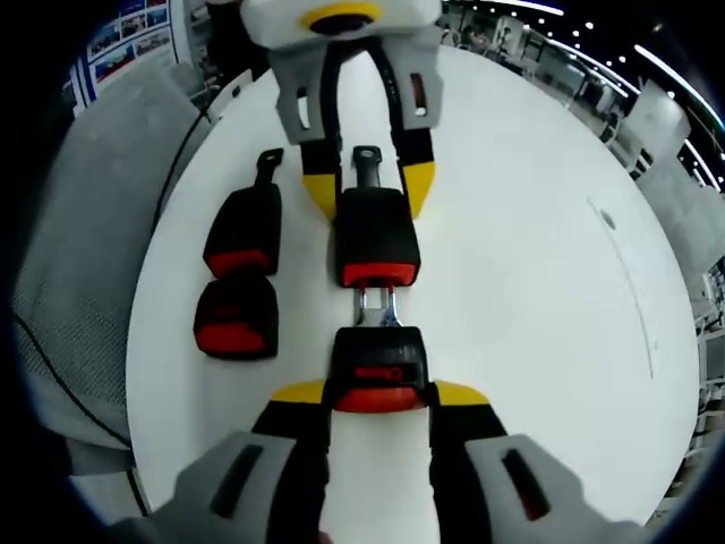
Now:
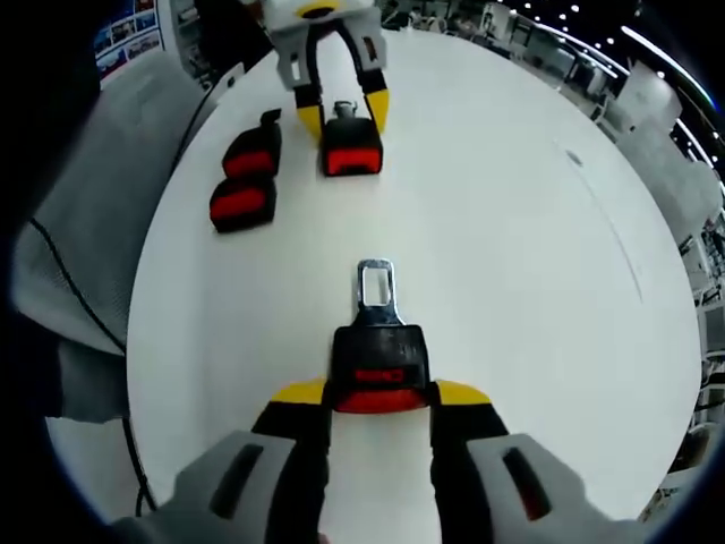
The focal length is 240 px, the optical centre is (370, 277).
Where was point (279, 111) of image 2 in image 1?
[280, 153]
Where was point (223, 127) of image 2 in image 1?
[215, 169]
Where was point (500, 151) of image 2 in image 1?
[545, 228]
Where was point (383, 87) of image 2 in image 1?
[429, 158]
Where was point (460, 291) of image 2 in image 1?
hidden
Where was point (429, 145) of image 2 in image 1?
[471, 227]
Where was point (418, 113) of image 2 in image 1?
[455, 170]
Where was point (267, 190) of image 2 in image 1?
[264, 320]
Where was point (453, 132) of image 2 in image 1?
[496, 201]
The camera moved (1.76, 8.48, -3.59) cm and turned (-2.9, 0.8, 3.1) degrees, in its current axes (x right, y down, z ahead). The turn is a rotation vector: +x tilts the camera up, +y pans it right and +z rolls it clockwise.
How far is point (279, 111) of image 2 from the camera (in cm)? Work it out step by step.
In image 1: (280, 153)
Lens distortion: too large to triangulate
Estimated depth: about 23.8 cm
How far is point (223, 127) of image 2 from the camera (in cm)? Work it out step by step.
In image 1: (215, 169)
Lens distortion: too large to triangulate
Estimated depth: about 24.2 cm
